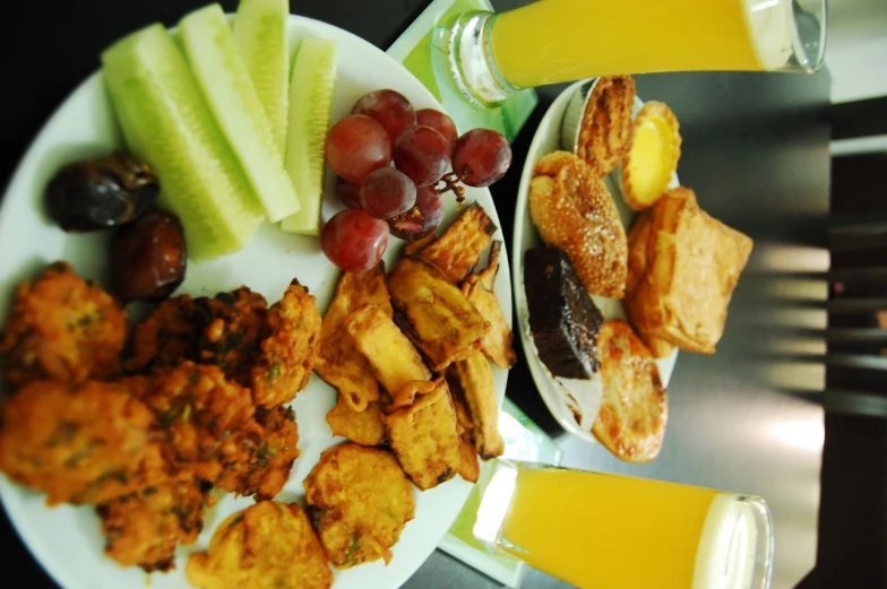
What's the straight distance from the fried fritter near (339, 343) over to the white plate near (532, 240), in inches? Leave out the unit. 5.7
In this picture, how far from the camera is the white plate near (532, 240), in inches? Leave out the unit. 18.0
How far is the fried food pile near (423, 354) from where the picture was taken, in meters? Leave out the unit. 0.392
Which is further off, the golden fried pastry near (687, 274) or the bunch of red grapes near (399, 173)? golden fried pastry
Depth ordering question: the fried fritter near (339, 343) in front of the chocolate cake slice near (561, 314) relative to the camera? Yes
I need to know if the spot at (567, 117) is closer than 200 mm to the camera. No
